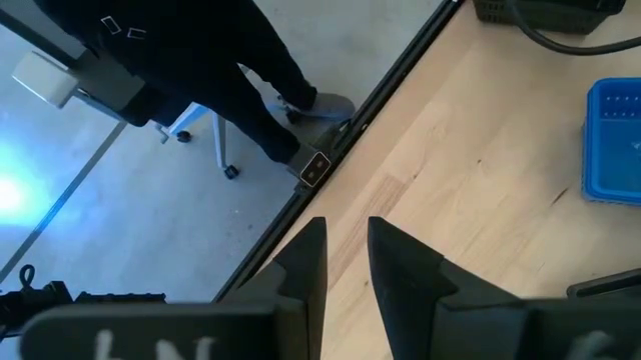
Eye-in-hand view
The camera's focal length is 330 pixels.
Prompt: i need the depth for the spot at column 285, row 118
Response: About 1.333m from the camera.

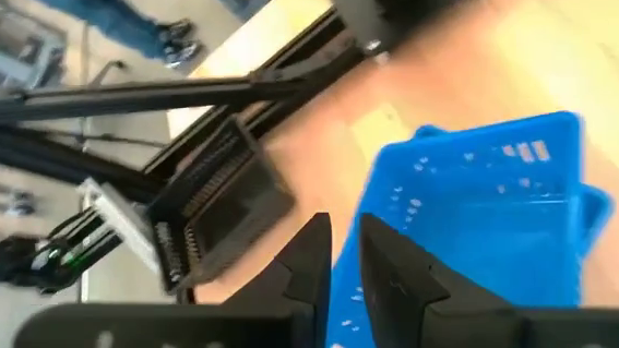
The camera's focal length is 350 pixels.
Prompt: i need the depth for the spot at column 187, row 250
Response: About 0.373m from the camera.

